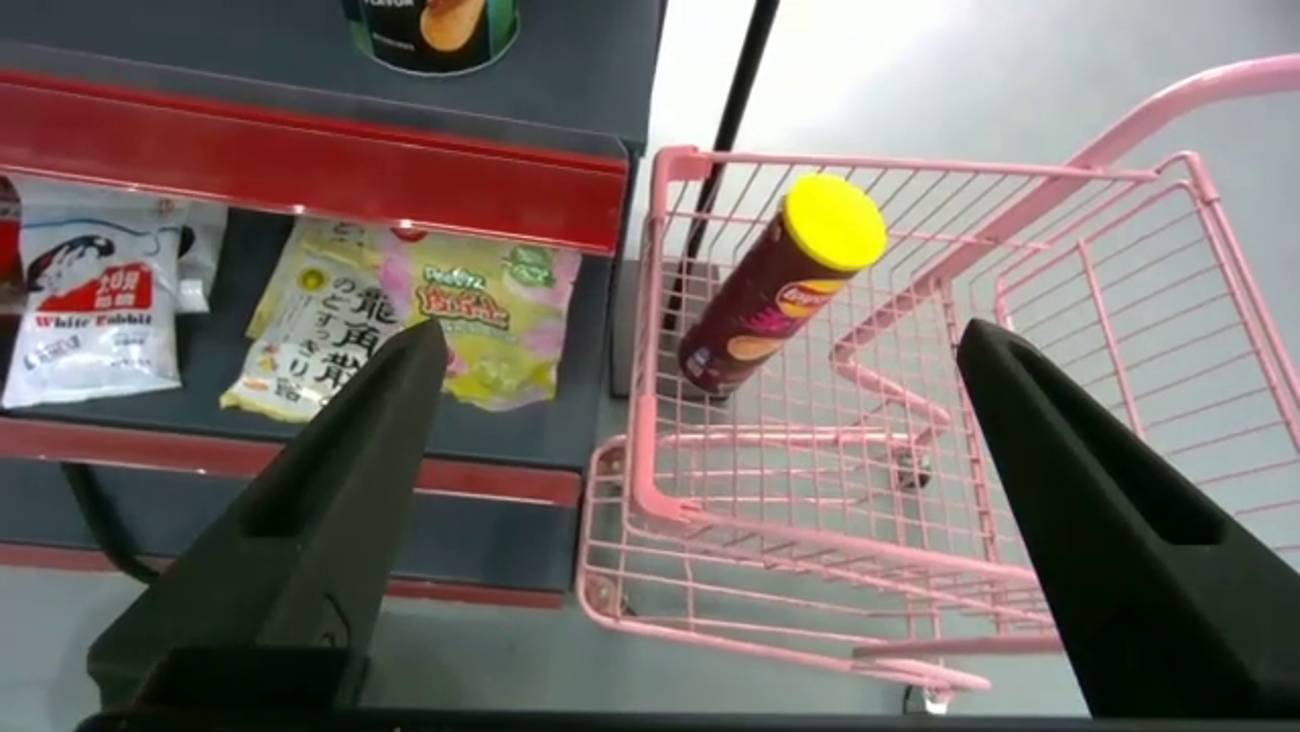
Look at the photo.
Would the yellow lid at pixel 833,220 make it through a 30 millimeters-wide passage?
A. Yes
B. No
B.

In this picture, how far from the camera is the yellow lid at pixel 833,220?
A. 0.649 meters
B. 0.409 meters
B.

